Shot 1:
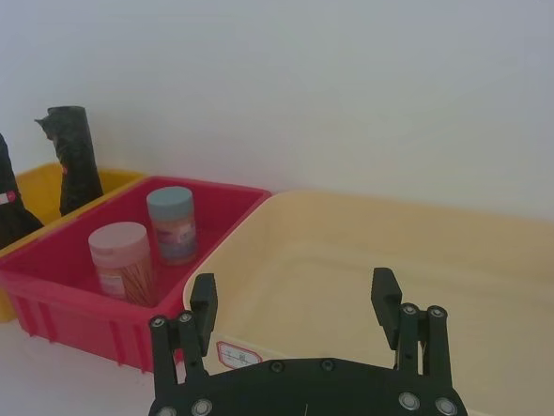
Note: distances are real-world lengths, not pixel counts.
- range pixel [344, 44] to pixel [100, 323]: 31.9 centimeters.
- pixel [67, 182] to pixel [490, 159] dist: 48.1 centimeters.
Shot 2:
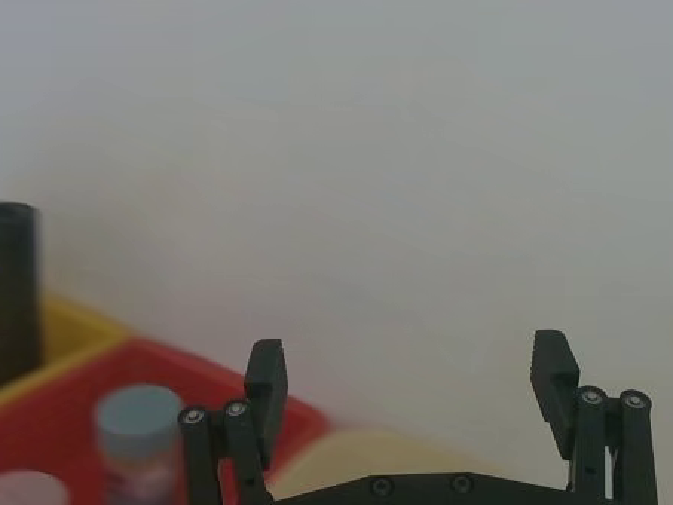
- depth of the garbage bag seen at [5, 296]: 42.5 centimeters.
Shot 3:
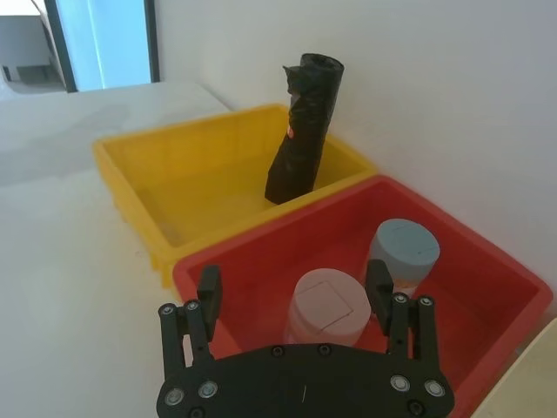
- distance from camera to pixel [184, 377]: 10.9 centimeters.
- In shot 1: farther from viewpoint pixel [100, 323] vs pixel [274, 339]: Pixel [274, 339].
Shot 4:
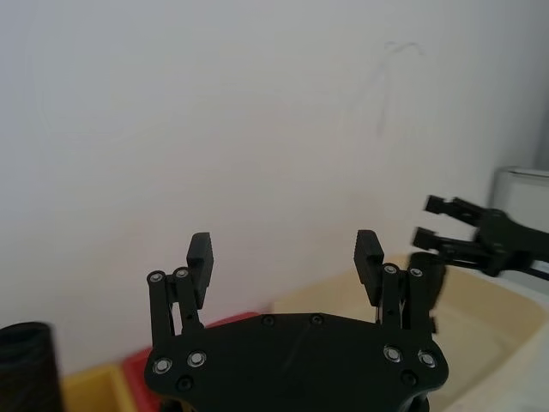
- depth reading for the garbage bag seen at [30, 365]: 24.4 centimeters.
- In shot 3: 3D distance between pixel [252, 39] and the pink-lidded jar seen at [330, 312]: 41.1 centimeters.
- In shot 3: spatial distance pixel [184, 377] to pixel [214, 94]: 57.5 centimeters.
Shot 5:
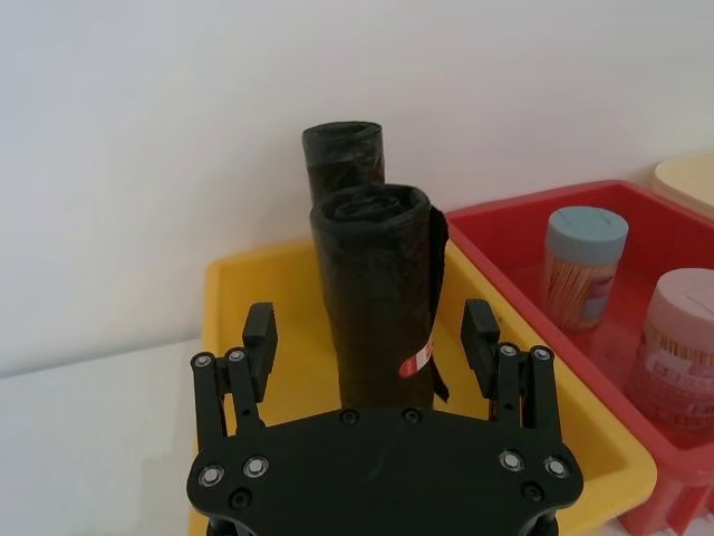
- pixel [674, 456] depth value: 16.8 centimeters.
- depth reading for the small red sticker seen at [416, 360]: 18.9 centimeters.
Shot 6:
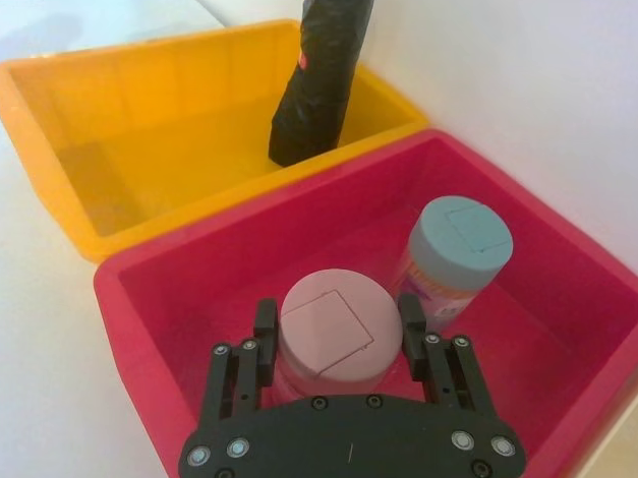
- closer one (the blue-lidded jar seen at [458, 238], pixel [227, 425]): Pixel [227, 425].
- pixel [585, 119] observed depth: 21.4 centimeters.
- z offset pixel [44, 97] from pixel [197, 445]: 17.1 centimeters.
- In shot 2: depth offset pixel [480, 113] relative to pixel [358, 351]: -10.4 centimeters.
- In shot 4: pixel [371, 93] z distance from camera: 48.9 centimeters.
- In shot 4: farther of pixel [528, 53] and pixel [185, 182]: Pixel [528, 53].
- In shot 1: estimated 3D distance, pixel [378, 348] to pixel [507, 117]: 23.5 centimeters.
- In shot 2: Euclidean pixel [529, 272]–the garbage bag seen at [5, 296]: 35.6 centimeters.
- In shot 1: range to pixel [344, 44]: 34.4 centimeters.
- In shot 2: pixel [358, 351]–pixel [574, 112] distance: 20.0 centimeters.
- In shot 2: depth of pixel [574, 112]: 25.2 centimeters.
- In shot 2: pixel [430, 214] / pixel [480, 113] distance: 6.2 centimeters.
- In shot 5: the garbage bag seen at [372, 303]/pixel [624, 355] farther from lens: Pixel [624, 355].
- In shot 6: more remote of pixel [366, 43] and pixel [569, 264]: Pixel [366, 43].
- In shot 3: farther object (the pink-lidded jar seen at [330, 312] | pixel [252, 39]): Pixel [252, 39].
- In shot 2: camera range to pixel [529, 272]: 29.4 centimeters.
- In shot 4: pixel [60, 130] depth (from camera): 29.4 centimeters.
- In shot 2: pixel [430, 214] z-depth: 31.2 centimeters.
